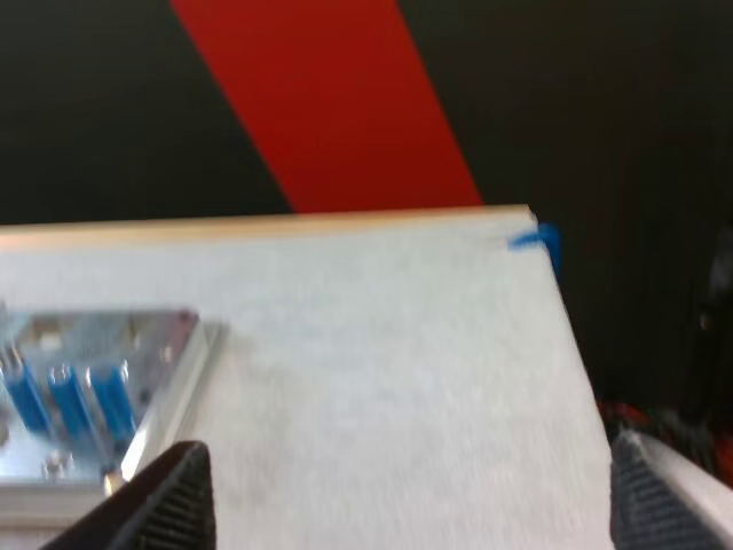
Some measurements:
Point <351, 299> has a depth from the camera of 0.683 m.
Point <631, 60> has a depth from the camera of 0.996 m.
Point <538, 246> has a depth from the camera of 0.747 m.
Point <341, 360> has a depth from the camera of 0.612 m.
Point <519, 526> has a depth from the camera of 0.471 m.
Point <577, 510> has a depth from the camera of 0.480 m.
